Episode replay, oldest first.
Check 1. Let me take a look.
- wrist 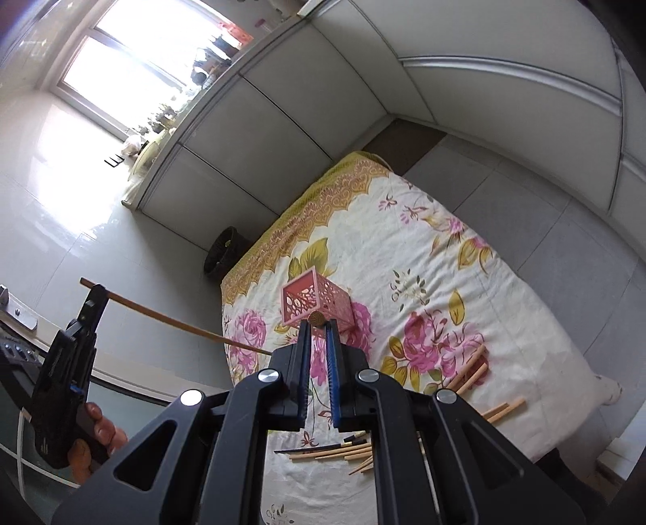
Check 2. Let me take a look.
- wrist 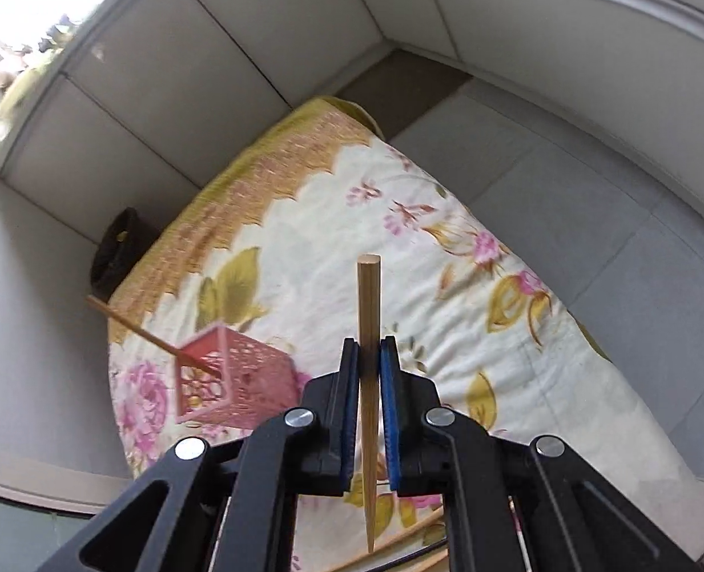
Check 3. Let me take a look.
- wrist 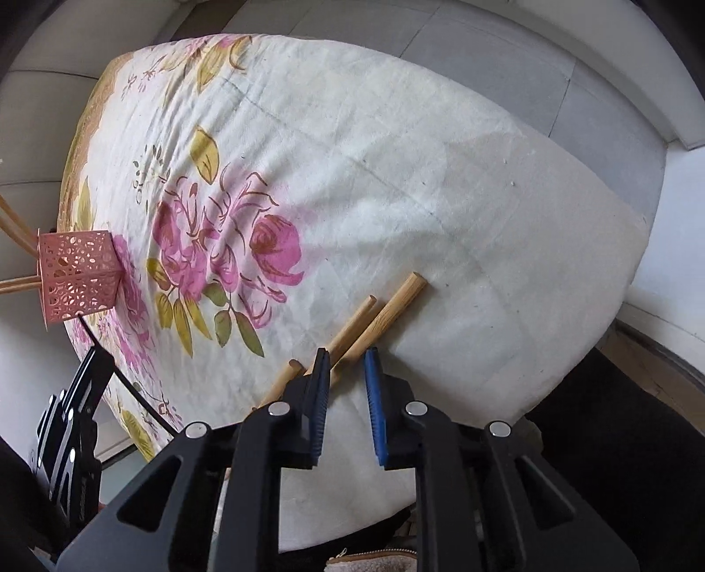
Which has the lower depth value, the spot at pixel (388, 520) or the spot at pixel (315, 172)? When the spot at pixel (388, 520) and the spot at pixel (315, 172) are compared by distance to the camera, the closer is the spot at pixel (315, 172).
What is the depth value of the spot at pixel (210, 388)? The spot at pixel (210, 388) sits 18.3 centimeters from the camera.
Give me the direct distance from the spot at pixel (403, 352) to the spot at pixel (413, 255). The spot at pixel (413, 255) lies at a distance from the spot at pixel (403, 352) of about 4.5 centimeters.
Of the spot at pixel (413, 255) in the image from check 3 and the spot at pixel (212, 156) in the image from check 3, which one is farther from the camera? From the camera's viewpoint, the farther of the spot at pixel (212, 156) in the image from check 3 and the spot at pixel (413, 255) in the image from check 3 is the spot at pixel (212, 156) in the image from check 3.
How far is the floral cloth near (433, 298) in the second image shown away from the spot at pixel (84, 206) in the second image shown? The 3D distance between the floral cloth near (433, 298) in the second image shown and the spot at pixel (84, 206) in the second image shown comes to 114.8 centimeters.
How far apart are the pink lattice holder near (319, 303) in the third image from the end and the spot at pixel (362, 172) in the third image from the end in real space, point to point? The straight-line distance between the pink lattice holder near (319, 303) in the third image from the end and the spot at pixel (362, 172) in the third image from the end is 38.5 centimeters.
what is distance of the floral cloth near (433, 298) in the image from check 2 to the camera The floral cloth near (433, 298) in the image from check 2 sits 31.6 centimeters from the camera.
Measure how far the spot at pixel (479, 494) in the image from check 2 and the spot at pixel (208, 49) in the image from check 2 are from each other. Between the spot at pixel (479, 494) in the image from check 2 and the spot at pixel (208, 49) in the image from check 2, the distance is 110.6 centimeters.
